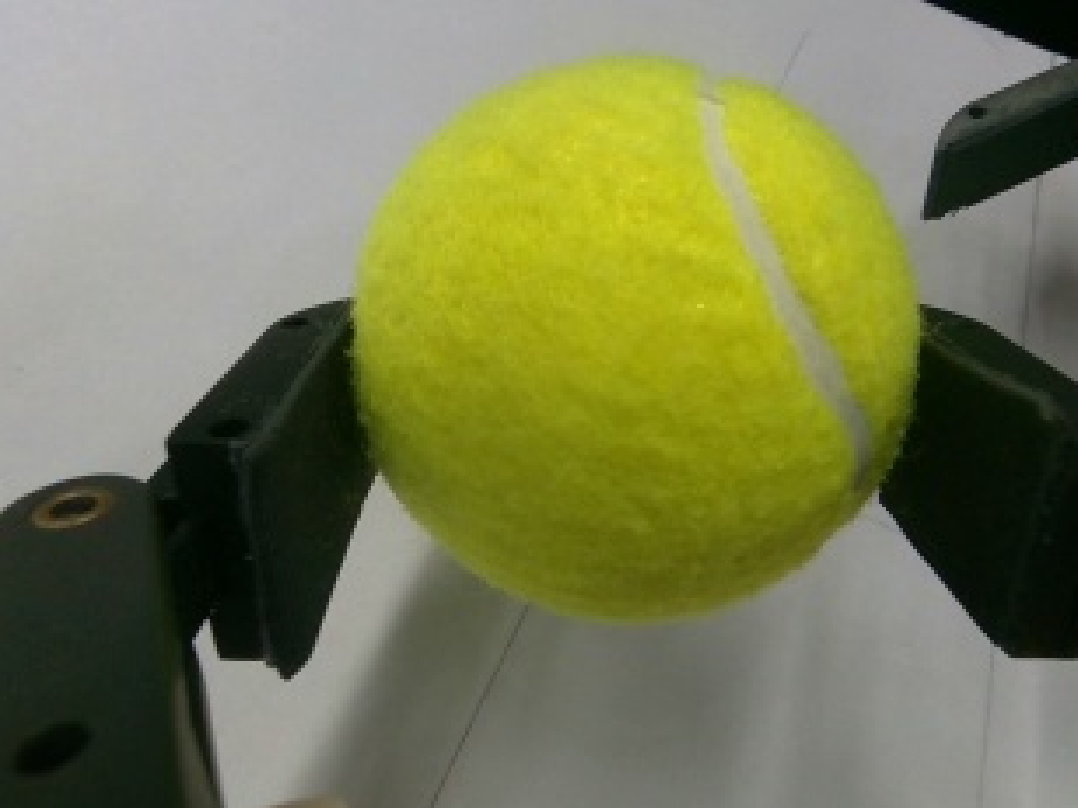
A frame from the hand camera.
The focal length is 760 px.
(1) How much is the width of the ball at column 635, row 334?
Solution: About 2.4 inches.
